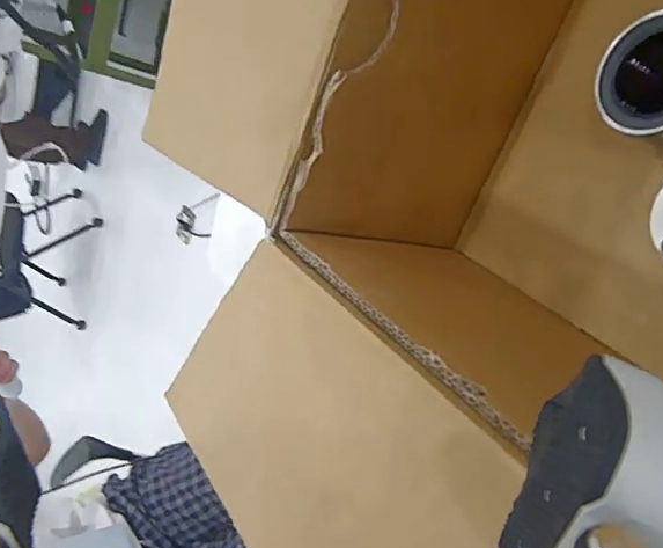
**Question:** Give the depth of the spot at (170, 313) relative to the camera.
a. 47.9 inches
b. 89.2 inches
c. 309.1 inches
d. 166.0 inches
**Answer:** b.

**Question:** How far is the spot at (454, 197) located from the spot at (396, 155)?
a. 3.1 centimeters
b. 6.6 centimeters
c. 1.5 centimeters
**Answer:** b.

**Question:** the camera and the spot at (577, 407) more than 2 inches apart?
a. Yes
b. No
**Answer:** a.

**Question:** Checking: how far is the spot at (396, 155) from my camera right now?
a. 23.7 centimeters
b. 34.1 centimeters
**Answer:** b.

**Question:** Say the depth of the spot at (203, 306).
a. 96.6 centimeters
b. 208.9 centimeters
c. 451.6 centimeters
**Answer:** b.

